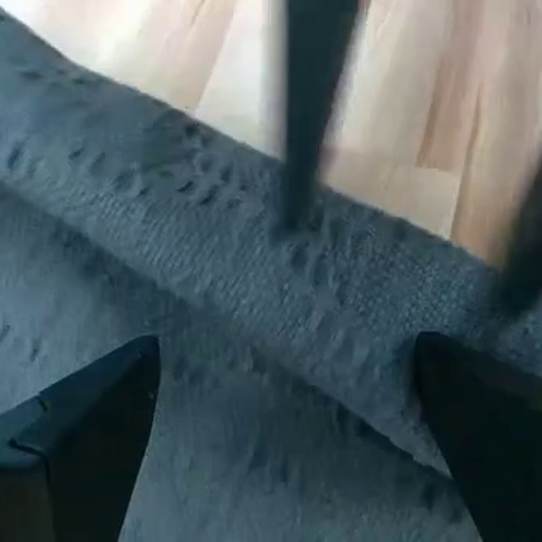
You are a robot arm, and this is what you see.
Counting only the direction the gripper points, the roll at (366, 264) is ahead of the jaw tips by 0.6cm.
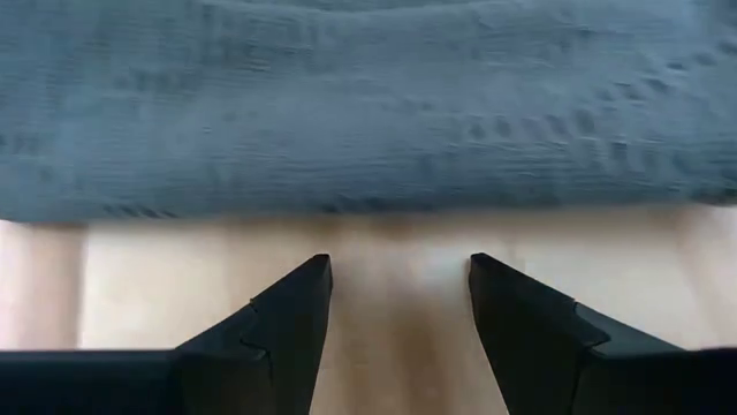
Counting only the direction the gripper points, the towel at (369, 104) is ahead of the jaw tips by 2.5cm.
